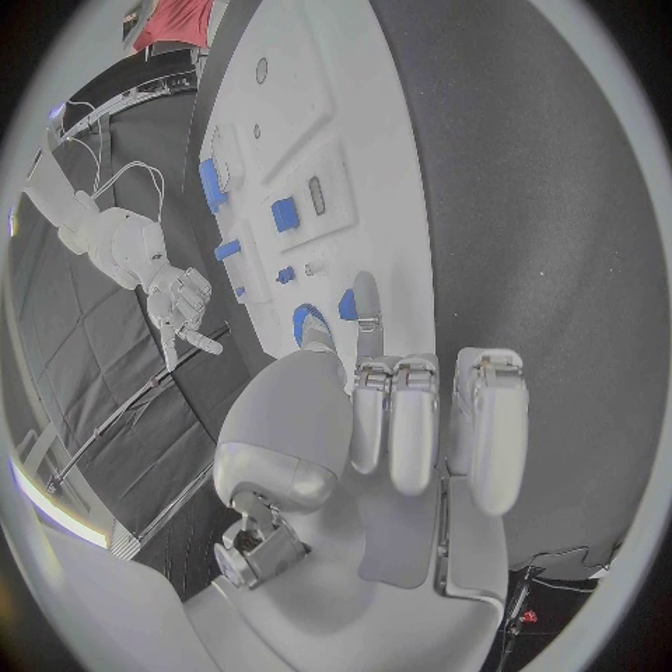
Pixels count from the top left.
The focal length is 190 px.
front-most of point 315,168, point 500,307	point 500,307
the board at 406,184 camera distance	4 inches
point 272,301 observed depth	11 inches
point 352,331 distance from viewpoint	7 inches
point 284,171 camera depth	6 inches
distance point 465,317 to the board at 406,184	3 inches
